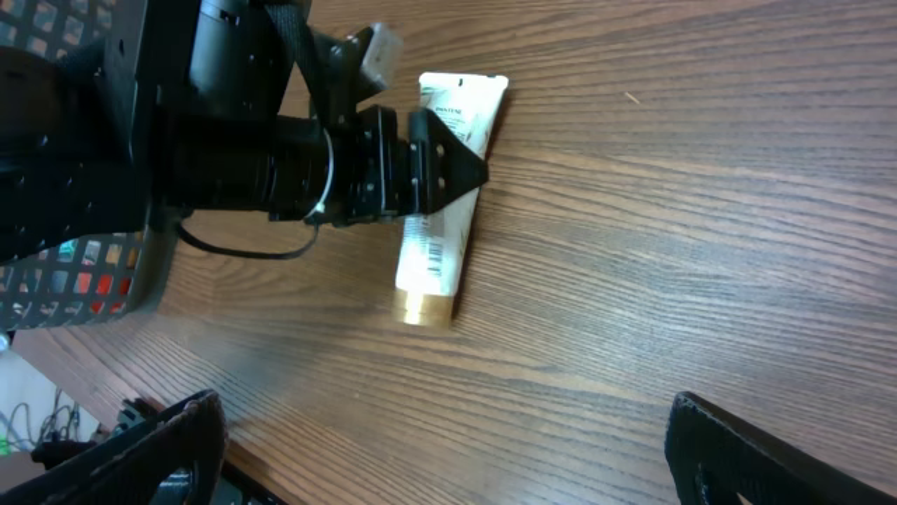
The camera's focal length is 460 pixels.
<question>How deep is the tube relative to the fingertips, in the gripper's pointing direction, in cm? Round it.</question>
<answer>approx. 34 cm</answer>
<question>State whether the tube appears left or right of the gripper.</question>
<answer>right</answer>
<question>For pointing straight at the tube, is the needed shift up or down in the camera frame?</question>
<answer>up</answer>
